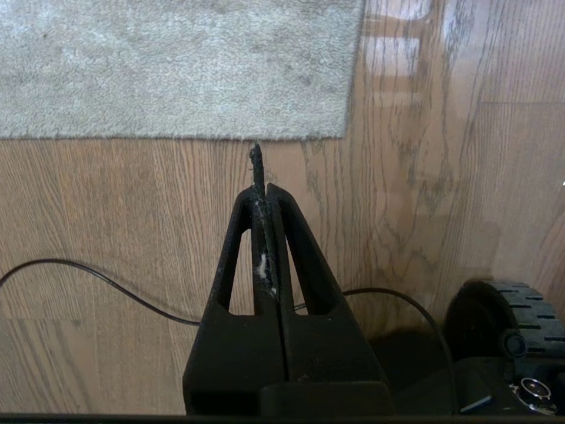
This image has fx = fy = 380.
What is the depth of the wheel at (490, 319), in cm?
47.1
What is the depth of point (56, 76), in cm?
42.4
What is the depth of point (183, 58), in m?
0.411
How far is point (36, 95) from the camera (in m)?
0.434
